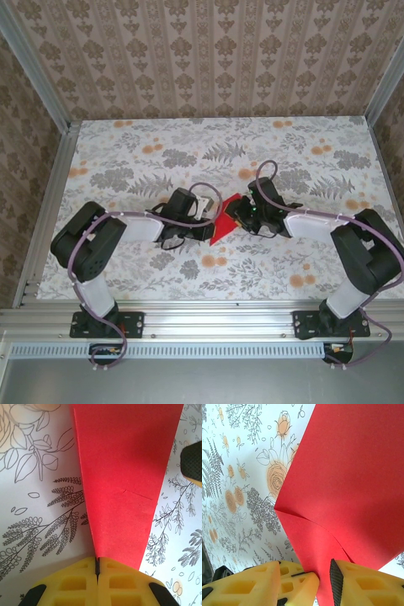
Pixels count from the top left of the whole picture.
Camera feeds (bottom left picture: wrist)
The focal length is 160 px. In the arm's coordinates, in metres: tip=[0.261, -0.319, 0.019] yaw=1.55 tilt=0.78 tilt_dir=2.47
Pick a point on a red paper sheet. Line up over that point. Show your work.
Red paper sheet: pixel (124, 467)
Going straight down, the gripper lands at: (93, 563)
Error right in the picture ≈ 0.021 m
Error up in the picture ≈ 0.061 m
Picture right, in the arm's axes = (cos(yaw), sin(yaw)) = (cos(1.55), sin(1.55)) = (0.021, 1.000)
Picture up, in the arm's axes = (-sin(yaw), cos(yaw)) = (-1.000, 0.021)
Move = error right × picture right + error up × picture up = 0.021 × (0.021, 1.000) + 0.061 × (-1.000, 0.021) = (-0.061, 0.022) m
New position = tip + move = (0.261, -0.319) + (-0.061, 0.022) = (0.200, -0.297) m
Length of the move = √((-0.061)² + 0.022²) = 0.065 m
Lined up to begin with (within 0.02 m)? 0.065 ≥ 0.02, so no
